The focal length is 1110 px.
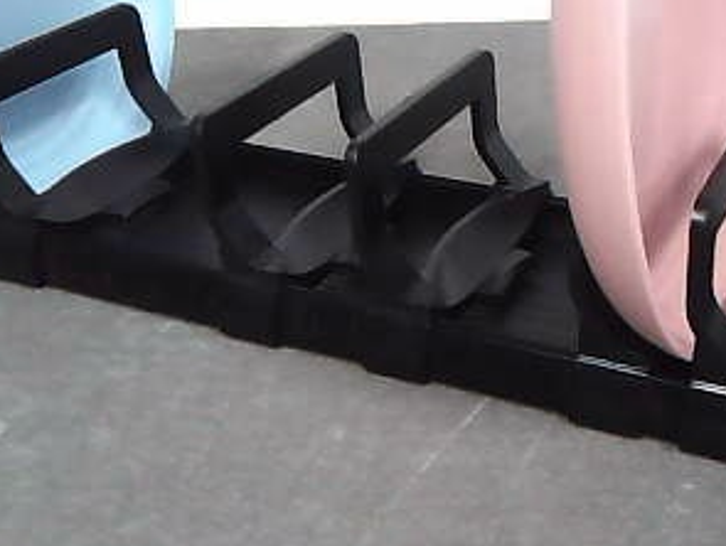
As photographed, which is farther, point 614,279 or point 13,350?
point 13,350

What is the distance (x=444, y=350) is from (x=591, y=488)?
7.1 cm

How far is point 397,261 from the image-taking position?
1.207 ft

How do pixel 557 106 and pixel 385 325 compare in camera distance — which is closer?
pixel 557 106

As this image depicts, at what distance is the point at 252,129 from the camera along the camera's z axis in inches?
15.61

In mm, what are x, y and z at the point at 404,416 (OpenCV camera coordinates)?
(13, 46, 354)

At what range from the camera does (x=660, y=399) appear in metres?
0.32

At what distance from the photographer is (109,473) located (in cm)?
33.9

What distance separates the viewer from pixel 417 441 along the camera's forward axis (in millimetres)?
341

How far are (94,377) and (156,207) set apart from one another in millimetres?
114

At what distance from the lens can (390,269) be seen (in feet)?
1.20

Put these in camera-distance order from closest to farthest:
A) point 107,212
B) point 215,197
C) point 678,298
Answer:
point 678,298
point 215,197
point 107,212

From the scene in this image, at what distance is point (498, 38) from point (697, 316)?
40.2 cm

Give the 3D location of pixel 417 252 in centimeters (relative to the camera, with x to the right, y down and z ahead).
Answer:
(2.1, -0.8, 43.2)

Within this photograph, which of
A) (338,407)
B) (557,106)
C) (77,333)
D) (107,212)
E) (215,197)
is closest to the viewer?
(557,106)

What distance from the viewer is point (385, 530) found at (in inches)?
12.07

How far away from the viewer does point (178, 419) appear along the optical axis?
361mm

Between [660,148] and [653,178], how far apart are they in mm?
16

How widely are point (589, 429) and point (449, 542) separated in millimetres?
67

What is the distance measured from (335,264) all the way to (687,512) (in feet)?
0.55

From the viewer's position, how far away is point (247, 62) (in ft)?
2.21

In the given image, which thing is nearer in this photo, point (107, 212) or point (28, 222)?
point (28, 222)

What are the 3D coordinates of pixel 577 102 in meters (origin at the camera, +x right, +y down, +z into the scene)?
(0.051, -0.041, 0.266)
